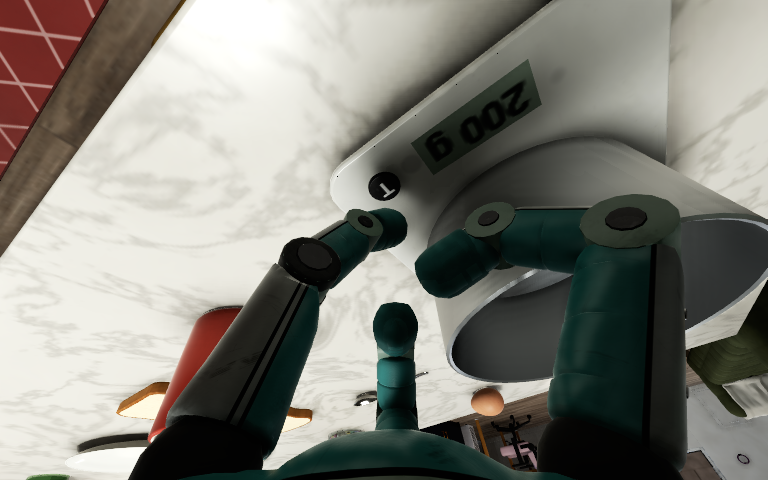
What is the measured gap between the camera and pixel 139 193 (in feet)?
0.54

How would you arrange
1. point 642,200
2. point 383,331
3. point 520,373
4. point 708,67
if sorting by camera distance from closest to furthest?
point 642,200 → point 383,331 → point 708,67 → point 520,373

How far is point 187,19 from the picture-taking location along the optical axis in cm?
11.4

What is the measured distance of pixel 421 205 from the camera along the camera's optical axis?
0.566 feet

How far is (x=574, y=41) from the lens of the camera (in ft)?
0.39

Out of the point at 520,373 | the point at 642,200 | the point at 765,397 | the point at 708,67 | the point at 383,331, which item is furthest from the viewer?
the point at 765,397

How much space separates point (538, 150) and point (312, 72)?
0.12 metres

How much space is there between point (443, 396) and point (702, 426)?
276.13 inches

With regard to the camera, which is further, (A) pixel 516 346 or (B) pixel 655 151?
(A) pixel 516 346

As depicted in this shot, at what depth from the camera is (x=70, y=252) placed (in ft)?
0.62

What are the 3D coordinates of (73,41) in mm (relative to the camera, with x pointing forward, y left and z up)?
(802, 868, 555)

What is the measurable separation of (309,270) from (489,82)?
0.374 ft

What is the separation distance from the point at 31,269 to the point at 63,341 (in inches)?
4.22

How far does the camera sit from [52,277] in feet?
0.67

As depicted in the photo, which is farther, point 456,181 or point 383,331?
point 456,181

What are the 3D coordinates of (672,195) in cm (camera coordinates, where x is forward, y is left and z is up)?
(10.9, -10.9, 1.7)

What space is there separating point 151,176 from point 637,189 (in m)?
0.23

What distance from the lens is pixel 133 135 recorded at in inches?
5.61

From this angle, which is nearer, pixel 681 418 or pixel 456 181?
pixel 681 418

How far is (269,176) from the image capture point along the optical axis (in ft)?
0.55

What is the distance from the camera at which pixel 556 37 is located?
0.387 feet

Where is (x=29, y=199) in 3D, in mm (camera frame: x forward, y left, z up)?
(1121, 1386, 158)

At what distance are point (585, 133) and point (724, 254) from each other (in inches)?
3.81
